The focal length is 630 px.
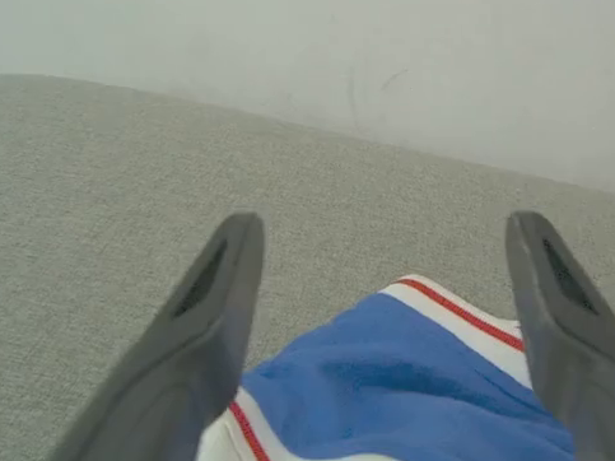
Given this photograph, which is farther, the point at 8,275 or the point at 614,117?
the point at 614,117

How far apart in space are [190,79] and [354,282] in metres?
0.383

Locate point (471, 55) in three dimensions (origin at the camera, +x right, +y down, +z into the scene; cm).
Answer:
(14.0, -15.0, 51.7)

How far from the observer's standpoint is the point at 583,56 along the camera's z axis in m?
0.490

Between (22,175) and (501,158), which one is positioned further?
(501,158)

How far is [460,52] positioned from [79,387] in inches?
15.73

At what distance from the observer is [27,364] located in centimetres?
25.9

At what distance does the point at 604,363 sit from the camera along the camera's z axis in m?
0.072

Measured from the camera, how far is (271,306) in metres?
0.284

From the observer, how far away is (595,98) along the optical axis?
0.508m

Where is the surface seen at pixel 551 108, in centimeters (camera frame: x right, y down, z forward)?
(21.4, -10.5, 52.5)

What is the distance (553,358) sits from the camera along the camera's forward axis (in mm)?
80

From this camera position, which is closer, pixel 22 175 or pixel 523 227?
pixel 523 227

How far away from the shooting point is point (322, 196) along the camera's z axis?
365 millimetres

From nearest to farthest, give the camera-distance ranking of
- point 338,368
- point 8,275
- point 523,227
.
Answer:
point 523,227
point 338,368
point 8,275

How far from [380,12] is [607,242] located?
0.283 meters

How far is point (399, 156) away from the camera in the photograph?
1.402ft

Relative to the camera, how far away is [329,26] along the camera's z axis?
540mm

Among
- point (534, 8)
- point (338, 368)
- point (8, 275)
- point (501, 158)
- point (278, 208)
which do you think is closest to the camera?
point (338, 368)

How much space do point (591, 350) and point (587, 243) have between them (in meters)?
0.295

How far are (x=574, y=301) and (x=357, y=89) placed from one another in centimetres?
50.5

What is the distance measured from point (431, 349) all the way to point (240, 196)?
0.521ft

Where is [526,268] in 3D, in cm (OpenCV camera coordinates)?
(3.2, 0.6, 9.1)
